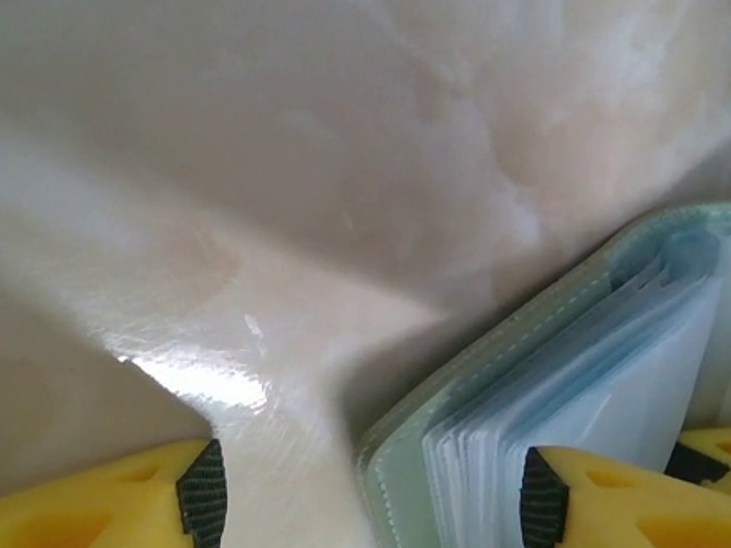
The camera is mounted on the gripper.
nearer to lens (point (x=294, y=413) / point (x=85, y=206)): Point (x=85, y=206).
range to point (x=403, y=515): 4.7 in.
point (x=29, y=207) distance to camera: 2.6 in.
